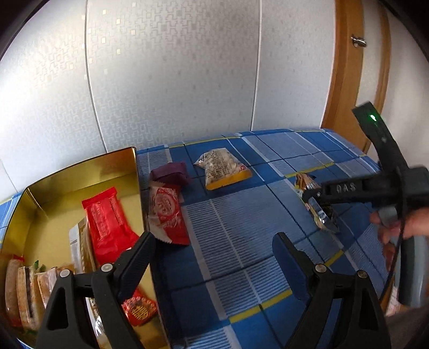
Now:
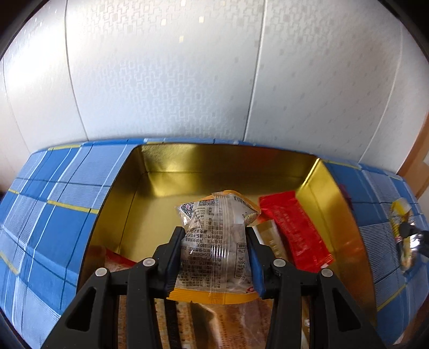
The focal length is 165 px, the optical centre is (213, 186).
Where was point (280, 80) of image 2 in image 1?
[112, 94]
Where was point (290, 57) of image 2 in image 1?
[114, 71]
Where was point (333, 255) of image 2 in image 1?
hidden
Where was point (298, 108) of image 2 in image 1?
[139, 108]
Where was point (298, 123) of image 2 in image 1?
[147, 122]
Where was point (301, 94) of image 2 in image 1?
[136, 96]
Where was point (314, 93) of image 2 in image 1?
[148, 87]
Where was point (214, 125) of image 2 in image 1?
[82, 154]
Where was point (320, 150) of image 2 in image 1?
[187, 136]
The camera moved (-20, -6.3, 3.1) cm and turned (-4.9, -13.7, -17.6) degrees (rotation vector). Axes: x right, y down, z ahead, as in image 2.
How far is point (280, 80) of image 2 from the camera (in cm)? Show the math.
Match in image 1: (112, 94)
Lens distortion: too large to triangulate
Depth: about 24.0 cm
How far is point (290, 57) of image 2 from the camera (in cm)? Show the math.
Match in image 1: (114, 71)
Lens distortion: too large to triangulate
Depth: about 20.2 cm
